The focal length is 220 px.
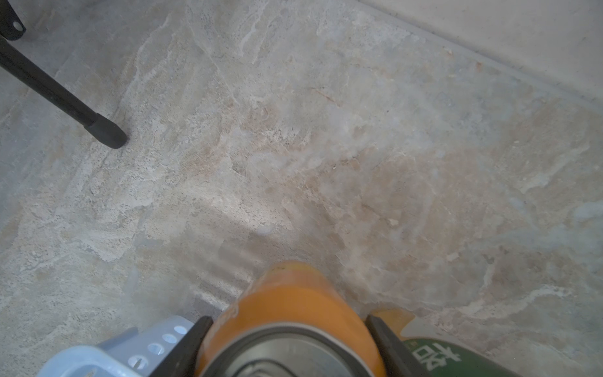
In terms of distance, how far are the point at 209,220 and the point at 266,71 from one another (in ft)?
0.472

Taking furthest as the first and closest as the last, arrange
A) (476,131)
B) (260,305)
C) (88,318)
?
(476,131) → (88,318) → (260,305)

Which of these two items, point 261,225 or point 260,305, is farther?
point 261,225

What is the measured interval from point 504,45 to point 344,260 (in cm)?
23.0

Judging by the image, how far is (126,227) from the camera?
0.590ft

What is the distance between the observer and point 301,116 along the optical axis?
0.211m

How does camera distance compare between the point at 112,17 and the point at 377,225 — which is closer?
the point at 377,225

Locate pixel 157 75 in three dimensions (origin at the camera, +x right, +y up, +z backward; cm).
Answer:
(-14.2, 10.3, -21.3)

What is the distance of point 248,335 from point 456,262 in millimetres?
197

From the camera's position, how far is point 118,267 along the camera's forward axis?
0.172m

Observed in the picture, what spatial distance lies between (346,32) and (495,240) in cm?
22.8

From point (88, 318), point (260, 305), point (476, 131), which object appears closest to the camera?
point (260, 305)

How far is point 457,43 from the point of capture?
0.224 metres

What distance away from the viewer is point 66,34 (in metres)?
0.218

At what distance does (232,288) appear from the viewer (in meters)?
0.174

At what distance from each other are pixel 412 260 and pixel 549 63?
203 mm

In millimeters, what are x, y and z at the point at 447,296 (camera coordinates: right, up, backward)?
(120, -83, -184)

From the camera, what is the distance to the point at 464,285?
7.33 inches

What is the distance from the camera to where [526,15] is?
20.1cm

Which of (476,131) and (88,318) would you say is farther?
(476,131)

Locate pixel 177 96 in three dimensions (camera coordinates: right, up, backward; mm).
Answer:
(-120, 82, -209)

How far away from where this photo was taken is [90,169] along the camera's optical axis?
189 mm

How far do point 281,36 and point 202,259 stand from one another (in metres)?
0.215
